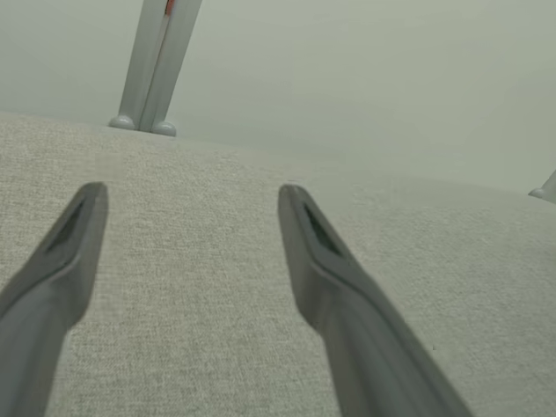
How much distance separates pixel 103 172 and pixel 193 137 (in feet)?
1.476

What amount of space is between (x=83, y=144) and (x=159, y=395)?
19.8cm

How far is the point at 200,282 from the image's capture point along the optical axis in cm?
22.0

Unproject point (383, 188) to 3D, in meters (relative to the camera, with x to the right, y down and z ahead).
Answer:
(0.098, -0.020, 0.436)

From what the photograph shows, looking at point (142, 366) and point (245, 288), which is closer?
point (142, 366)

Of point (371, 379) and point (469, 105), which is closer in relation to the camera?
point (371, 379)

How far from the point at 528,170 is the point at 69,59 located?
1.026 metres

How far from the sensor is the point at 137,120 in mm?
649

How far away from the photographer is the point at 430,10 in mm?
737

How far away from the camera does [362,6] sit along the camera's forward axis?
682 mm

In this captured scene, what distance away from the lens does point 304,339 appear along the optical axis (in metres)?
0.221

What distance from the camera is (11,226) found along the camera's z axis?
19.5 cm

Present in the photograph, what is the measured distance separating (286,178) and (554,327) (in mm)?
208

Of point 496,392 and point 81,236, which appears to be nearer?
point 81,236

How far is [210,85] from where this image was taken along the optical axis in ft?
2.174

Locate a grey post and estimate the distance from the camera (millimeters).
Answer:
(174,4), 563 millimeters

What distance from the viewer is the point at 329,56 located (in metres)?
0.714

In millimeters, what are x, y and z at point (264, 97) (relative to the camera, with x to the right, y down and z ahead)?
(-19, -186, 713)
